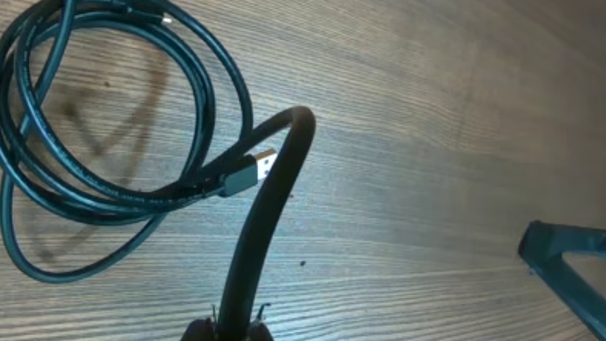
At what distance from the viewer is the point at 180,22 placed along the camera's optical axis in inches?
10.67

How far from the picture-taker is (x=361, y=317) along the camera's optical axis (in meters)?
0.439

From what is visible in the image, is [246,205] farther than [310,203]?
No

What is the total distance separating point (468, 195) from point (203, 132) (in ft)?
1.041

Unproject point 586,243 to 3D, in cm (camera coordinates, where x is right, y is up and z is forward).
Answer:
(11.0, -2.9, 21.3)

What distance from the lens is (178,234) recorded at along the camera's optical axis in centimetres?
30.4

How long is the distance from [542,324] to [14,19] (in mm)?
695

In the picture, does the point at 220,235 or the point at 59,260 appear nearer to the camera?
the point at 59,260

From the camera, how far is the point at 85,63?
0.248 metres

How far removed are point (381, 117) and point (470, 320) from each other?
278 mm

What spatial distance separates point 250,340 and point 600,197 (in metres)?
0.774

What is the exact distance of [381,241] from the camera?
439 millimetres

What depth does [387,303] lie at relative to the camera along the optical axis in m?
0.460

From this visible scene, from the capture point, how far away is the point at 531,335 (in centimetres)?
67.0

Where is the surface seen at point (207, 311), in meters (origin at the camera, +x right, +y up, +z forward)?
(-0.064, -0.094, 0.329)

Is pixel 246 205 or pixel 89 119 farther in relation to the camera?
pixel 246 205

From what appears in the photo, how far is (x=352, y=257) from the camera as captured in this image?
418 millimetres

